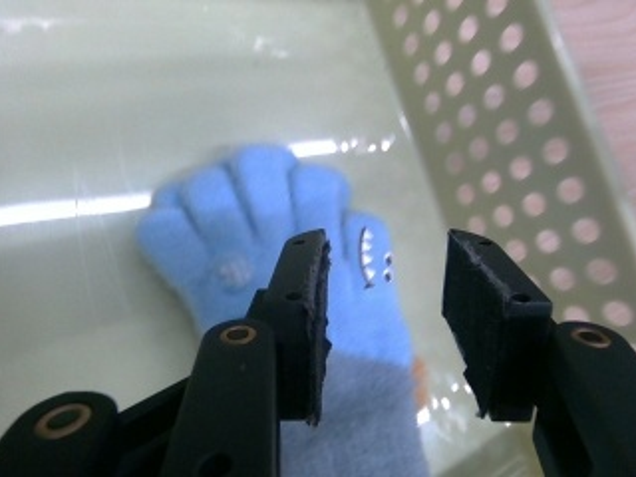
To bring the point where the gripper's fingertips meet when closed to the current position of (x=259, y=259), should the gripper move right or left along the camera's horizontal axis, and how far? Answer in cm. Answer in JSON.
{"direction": "left", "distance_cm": 3.8}

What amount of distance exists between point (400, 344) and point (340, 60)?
0.138 meters

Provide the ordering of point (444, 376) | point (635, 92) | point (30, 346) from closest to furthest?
point (30, 346), point (444, 376), point (635, 92)

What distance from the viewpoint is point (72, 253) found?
15.3 centimetres

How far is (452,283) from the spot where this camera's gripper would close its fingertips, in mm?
20

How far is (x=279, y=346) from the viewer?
0.241ft

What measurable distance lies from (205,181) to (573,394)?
135mm

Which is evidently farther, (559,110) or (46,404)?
(559,110)

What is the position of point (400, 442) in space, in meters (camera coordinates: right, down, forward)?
(0.028, 0.070, 0.146)

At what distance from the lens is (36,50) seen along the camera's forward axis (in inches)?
6.49

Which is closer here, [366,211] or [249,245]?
[249,245]

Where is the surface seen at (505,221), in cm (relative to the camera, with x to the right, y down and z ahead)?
(7.7, -0.7, 17.2)

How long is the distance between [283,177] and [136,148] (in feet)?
0.185

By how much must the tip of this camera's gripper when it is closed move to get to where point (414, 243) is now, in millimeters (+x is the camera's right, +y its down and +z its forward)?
(28, -5, 89)

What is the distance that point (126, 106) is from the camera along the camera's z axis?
0.562ft

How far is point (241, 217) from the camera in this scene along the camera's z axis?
15.8 cm

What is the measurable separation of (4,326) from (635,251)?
0.203 meters

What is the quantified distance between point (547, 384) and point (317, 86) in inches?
6.65

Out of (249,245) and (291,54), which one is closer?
(249,245)

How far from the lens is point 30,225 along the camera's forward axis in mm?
151

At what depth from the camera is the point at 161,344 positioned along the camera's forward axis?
0.156 meters

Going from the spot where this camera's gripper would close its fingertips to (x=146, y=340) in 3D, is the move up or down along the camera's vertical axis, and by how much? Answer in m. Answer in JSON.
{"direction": "down", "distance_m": 0.028}

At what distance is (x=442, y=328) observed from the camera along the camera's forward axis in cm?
19.6

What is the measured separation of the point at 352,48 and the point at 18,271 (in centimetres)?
17.0

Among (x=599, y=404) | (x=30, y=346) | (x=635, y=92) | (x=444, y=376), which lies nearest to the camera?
(x=599, y=404)

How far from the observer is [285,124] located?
19.3 centimetres

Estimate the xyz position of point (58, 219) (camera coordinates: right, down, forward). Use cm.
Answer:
(-8.9, -0.7, 15.4)
